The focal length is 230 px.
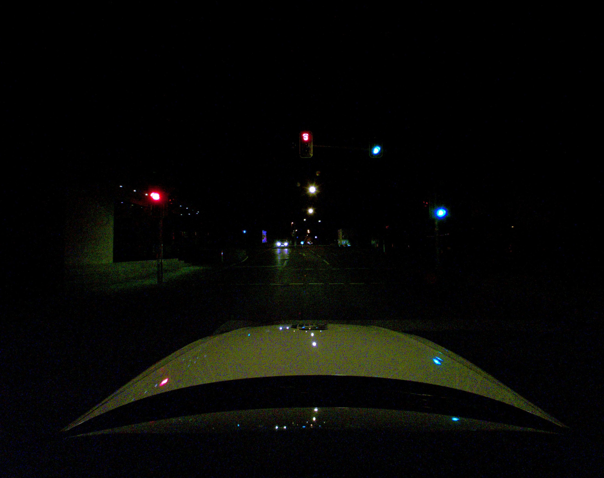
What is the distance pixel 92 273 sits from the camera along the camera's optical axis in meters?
7.05

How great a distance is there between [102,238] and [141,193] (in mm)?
1898

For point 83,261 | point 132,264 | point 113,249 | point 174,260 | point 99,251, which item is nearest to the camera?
point 83,261

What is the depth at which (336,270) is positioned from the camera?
1098 centimetres

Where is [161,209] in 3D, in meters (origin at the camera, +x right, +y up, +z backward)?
(-5.20, 1.00, -8.14)

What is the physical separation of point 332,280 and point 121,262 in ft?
25.2

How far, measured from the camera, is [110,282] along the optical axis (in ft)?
25.2

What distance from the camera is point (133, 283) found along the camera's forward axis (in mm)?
7728

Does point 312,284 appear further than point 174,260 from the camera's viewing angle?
No

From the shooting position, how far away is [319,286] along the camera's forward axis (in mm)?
7442

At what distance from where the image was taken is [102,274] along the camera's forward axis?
24.2ft

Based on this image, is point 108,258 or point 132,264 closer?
point 108,258

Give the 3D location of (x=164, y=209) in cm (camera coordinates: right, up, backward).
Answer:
(-523, 104, -831)

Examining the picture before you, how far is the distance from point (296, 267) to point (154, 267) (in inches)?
262

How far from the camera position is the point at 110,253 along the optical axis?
769 cm

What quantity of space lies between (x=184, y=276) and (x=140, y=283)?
1731mm

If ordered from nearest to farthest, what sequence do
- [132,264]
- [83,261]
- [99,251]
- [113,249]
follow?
[83,261]
[99,251]
[113,249]
[132,264]

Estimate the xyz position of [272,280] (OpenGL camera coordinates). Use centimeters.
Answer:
(-126, -158, -845)

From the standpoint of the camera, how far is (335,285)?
7482mm

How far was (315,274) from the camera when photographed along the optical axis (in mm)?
9773

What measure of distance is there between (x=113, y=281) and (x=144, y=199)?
3.33 m

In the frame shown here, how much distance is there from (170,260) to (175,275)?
1.79 m

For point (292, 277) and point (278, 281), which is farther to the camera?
point (292, 277)
